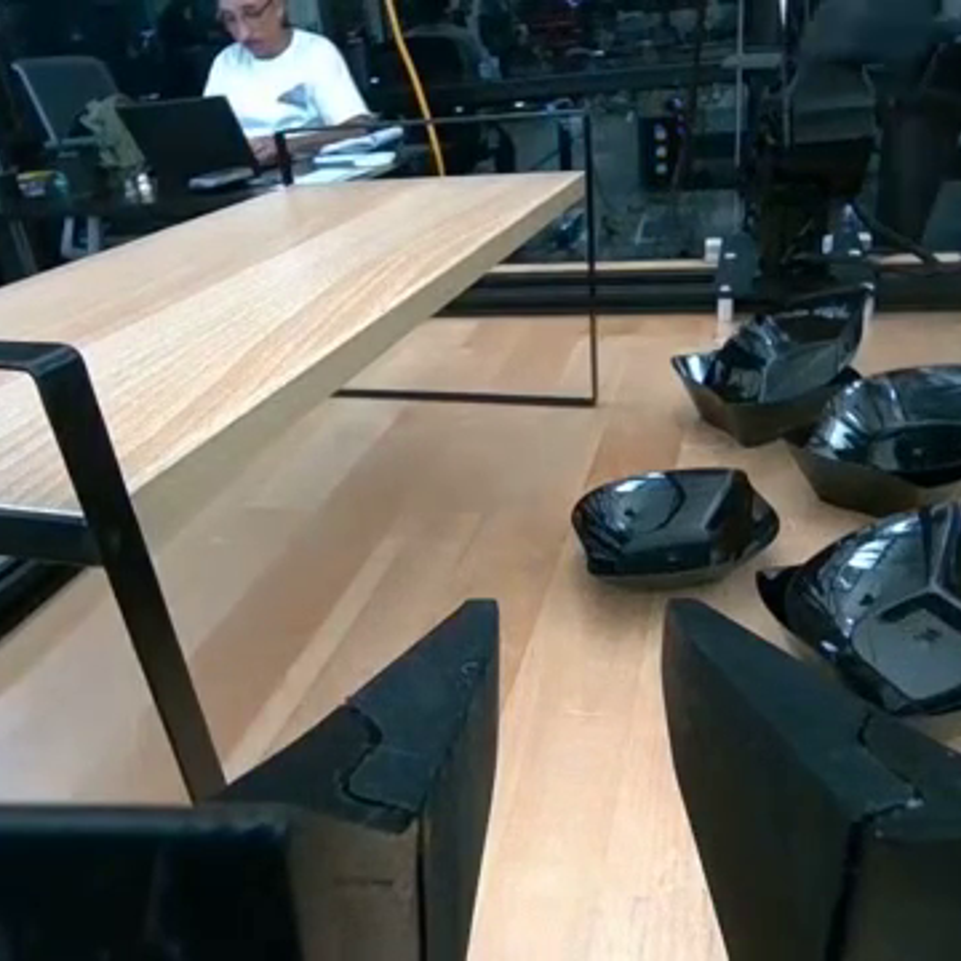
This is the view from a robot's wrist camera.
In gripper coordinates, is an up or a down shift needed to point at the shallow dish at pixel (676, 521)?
down
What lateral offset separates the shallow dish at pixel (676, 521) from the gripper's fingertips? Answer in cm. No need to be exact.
6 to the right
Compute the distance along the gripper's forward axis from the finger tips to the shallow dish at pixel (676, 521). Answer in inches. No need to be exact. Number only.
10
